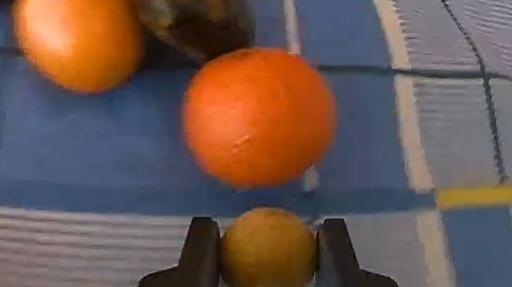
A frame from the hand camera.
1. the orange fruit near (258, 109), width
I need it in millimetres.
41 millimetres
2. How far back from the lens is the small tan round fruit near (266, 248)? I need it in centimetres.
10.8 centimetres
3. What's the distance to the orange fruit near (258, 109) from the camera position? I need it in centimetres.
12.4 centimetres
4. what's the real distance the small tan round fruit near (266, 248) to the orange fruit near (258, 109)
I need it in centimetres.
3.5 centimetres
